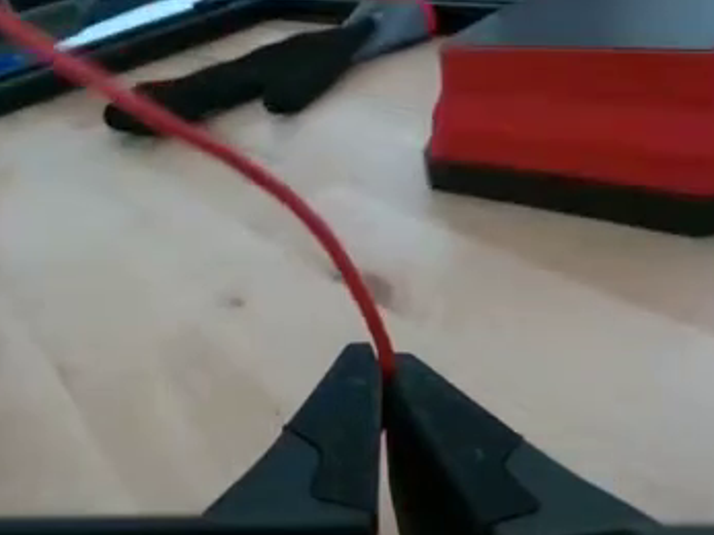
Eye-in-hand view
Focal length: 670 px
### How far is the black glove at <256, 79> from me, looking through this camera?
40.1 cm

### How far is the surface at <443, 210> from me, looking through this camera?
24.6 cm

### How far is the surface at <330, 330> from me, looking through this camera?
19.7 cm

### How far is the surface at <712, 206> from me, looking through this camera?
19.9 cm

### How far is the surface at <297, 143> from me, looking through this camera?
33.1 cm

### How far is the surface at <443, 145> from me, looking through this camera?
25.1 cm

